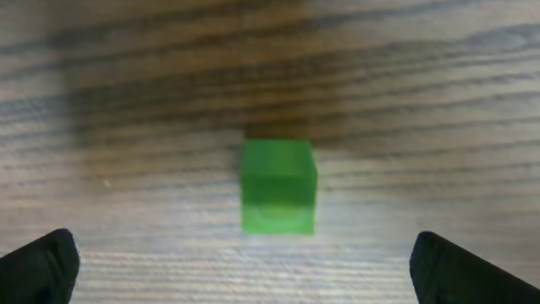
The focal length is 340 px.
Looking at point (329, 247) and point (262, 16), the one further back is point (329, 247).
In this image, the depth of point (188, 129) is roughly 13.2 centimetres.
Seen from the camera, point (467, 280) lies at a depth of 7.7 centimetres.
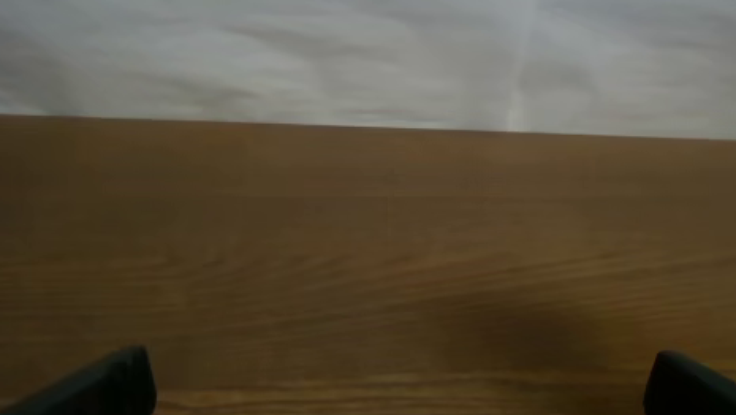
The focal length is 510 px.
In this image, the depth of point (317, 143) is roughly 58.6 centimetres.
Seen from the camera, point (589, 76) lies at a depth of 63.1 centimetres.
